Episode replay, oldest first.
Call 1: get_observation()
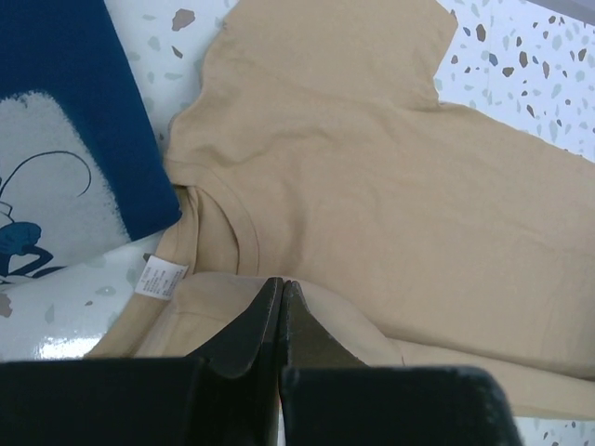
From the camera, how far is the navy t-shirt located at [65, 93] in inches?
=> 8.9 inches.
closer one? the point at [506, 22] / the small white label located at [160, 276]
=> The small white label located at [160, 276].
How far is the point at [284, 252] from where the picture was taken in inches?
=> 12.7 inches.
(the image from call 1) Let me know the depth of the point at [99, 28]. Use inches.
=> 9.2 inches.
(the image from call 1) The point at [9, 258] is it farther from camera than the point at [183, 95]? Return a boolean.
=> False
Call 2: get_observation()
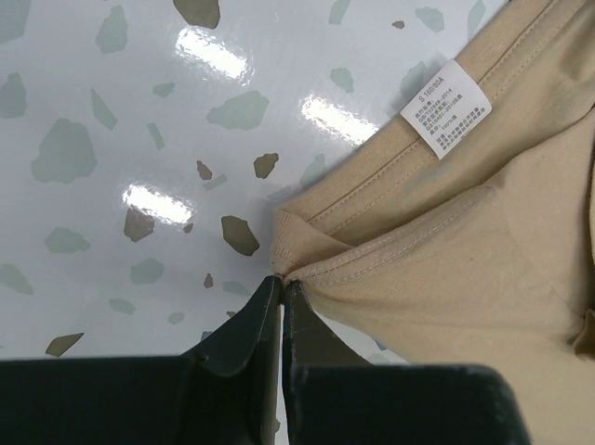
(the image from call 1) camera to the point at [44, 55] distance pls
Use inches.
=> 8.8 inches.
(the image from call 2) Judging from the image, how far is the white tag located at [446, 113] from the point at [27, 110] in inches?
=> 6.6 inches.
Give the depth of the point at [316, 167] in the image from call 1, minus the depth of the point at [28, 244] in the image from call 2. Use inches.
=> 7.2 inches.
